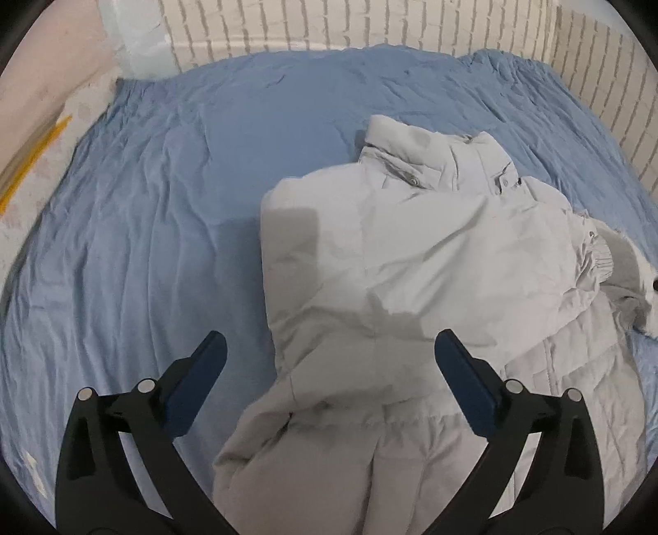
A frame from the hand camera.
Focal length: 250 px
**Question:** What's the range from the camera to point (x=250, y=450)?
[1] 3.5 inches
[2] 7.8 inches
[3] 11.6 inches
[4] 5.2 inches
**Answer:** [4] 5.2 inches

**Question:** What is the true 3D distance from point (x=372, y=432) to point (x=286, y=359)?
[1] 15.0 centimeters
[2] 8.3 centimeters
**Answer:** [2] 8.3 centimeters

